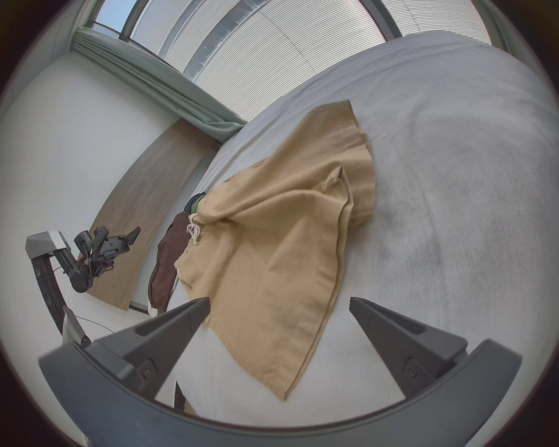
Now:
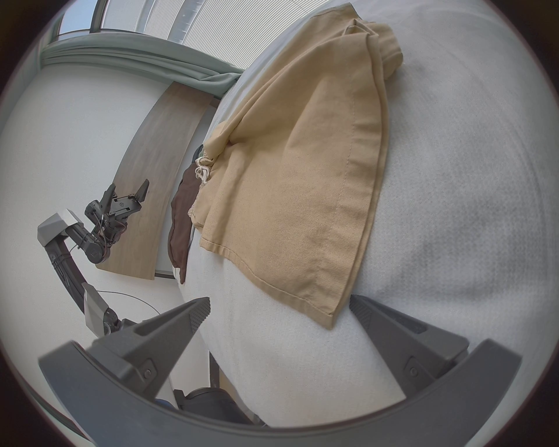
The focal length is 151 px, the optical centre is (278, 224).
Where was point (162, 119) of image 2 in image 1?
[163, 153]
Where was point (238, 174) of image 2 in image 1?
[227, 256]
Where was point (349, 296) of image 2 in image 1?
[297, 383]
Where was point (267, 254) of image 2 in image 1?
[245, 342]
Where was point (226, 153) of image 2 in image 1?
[218, 225]
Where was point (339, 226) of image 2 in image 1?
[295, 341]
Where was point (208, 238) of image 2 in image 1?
hidden
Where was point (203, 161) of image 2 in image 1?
[196, 220]
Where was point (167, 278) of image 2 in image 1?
[140, 312]
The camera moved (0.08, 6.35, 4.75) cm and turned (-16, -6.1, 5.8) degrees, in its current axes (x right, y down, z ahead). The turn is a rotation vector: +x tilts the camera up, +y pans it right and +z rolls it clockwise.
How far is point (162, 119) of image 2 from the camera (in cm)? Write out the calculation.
Same point in image 1: (163, 153)
Lens distortion: too large to triangulate
Depth ≈ 76.9 cm
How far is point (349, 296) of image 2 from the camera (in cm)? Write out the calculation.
Same point in image 1: (297, 383)
Lens distortion: too large to triangulate
Depth ≈ 7.4 cm
